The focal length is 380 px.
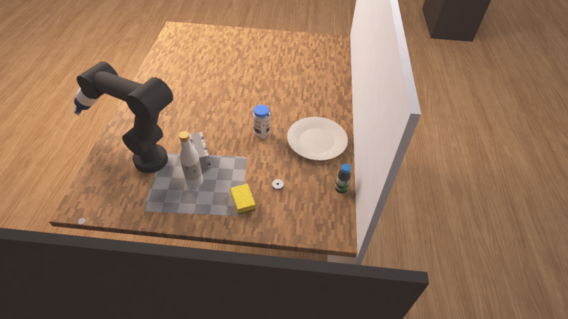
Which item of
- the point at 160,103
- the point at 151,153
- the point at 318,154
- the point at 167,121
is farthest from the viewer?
the point at 167,121

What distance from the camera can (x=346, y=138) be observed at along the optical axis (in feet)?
4.914

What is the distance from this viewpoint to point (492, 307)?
1993 mm

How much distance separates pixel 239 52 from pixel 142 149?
83.7 centimetres

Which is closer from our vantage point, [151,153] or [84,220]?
[84,220]

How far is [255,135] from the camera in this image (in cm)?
150.0

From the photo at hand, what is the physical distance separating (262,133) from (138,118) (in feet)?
1.561

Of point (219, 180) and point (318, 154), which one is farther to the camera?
point (318, 154)

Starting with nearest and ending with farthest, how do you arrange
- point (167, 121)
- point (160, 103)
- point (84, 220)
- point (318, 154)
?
point (160, 103)
point (84, 220)
point (318, 154)
point (167, 121)

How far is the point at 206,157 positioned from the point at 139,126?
248mm

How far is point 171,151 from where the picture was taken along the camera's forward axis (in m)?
1.449

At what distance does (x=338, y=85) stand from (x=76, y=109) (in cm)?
107.4

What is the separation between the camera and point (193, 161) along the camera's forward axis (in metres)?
1.245

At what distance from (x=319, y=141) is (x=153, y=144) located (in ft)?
2.025

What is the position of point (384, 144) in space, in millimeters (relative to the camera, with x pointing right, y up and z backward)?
(249, 37, -952)

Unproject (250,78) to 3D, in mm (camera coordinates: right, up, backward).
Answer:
(-155, 370, -1760)

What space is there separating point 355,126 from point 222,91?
2.003ft

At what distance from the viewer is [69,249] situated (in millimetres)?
651

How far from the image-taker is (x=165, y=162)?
54.94 inches

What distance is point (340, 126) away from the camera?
1.539 metres

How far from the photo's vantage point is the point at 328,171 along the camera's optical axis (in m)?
1.410

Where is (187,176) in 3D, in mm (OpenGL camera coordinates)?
(-323, -57, -1295)

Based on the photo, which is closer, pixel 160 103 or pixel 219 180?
pixel 160 103
